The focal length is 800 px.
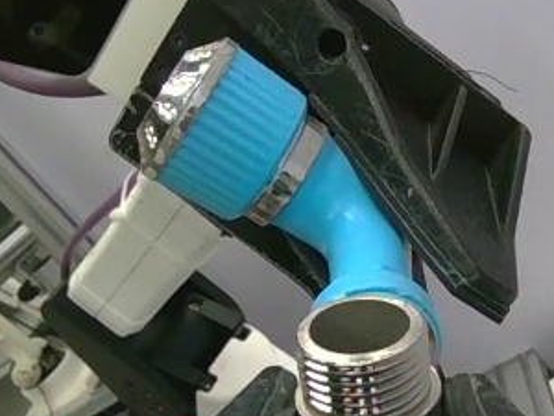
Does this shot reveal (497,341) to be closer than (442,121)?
No

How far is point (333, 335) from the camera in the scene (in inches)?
4.80

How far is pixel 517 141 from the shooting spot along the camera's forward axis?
0.218m

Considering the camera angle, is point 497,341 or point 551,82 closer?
point 551,82

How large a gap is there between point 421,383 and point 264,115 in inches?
3.21

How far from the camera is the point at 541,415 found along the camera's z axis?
2.327 ft

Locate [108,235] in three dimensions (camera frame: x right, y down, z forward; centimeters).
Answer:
(-9.5, 1.7, 48.0)

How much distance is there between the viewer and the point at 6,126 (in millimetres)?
724

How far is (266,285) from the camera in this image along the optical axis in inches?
31.08

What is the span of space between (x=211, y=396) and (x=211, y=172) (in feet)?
1.313

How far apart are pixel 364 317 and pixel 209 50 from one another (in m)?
0.083

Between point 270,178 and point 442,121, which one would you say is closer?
point 270,178

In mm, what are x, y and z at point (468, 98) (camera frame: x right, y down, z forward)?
(54, -30, 220)

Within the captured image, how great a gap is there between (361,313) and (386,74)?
112 mm

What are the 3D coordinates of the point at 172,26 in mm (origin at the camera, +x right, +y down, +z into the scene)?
(-28, -50, 234)

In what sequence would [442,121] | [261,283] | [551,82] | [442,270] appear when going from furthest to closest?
[261,283] → [551,82] → [442,121] → [442,270]

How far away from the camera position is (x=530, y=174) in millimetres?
719

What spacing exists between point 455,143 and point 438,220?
4.8 cm

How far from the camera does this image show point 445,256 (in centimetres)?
17.2

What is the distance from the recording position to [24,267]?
0.985 m

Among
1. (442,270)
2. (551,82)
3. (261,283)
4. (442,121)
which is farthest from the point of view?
(261,283)

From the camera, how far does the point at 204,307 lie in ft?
1.862

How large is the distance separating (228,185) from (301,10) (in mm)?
56
